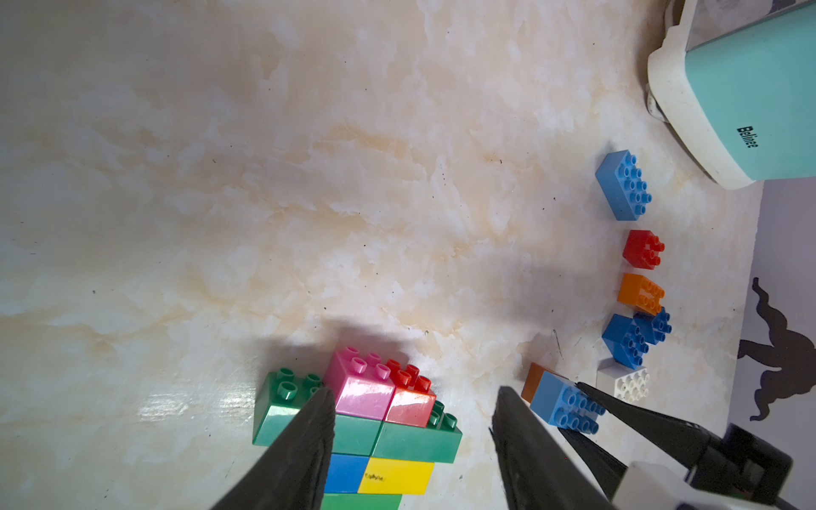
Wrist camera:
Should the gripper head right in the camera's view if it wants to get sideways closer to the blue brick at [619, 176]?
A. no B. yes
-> B. yes
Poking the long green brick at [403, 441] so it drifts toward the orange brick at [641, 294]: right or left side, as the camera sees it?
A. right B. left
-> B. left
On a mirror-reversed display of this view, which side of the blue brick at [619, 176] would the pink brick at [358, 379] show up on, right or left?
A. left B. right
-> B. right
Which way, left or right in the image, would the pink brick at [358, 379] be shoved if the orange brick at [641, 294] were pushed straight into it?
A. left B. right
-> A. left
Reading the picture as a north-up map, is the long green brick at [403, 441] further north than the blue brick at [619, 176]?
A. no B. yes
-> A. no
